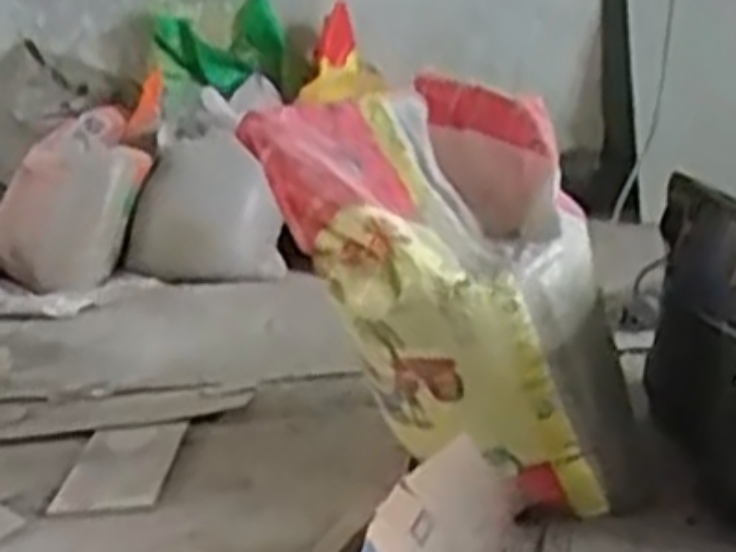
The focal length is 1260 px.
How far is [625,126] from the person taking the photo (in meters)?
2.633

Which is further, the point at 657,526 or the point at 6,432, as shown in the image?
the point at 6,432

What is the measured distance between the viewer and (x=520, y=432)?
1319 mm

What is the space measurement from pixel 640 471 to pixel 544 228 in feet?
0.937

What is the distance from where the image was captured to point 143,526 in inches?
55.82

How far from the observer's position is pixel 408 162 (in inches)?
58.85

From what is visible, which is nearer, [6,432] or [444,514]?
[444,514]

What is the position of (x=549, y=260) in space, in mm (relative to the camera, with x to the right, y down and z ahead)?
(191, -17, 1325)

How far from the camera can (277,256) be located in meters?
2.576

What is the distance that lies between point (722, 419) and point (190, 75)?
5.889ft

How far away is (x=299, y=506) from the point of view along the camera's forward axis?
1.447 meters

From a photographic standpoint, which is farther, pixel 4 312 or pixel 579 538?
pixel 4 312

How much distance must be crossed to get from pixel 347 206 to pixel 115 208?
54.03 inches

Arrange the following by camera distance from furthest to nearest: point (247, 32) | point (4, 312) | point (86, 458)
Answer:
point (247, 32) → point (4, 312) → point (86, 458)

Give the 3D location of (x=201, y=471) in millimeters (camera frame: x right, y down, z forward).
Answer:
(-214, 251, 1617)

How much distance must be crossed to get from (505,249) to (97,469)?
2.140ft

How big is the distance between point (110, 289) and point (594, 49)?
113.3 centimetres

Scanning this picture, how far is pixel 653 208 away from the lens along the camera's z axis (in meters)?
2.562

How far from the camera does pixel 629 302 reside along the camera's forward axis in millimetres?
2011

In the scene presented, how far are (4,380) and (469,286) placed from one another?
3.373 feet

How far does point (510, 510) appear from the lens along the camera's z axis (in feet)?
4.448

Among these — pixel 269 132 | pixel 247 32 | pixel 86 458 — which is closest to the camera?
pixel 269 132

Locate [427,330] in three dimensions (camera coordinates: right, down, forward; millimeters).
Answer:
(62, 57, 1318)
